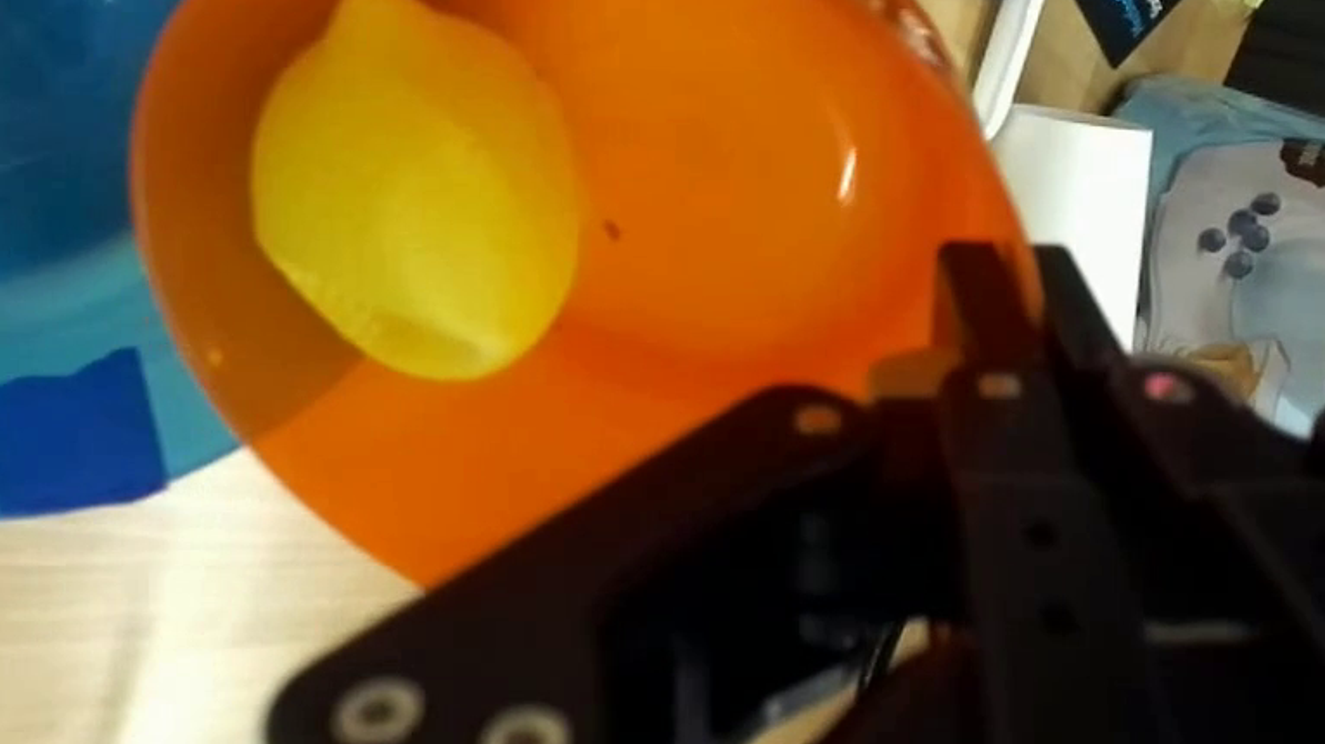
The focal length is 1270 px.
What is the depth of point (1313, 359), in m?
0.496
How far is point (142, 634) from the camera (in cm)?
25.9
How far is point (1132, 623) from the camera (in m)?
0.087
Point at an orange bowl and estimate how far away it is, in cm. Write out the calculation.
Pixel: (720, 33)
Endpoints: (172, 330), (911, 3)
Size in pixels = sqrt((911 - 172)**2 + (330 - 3)**2) = 808 px
Actual size ~ 11.2 cm
Distance from the camera = focal length * actual size / size in pixels = 1270 * 11.2 / 808 = 17.6 cm
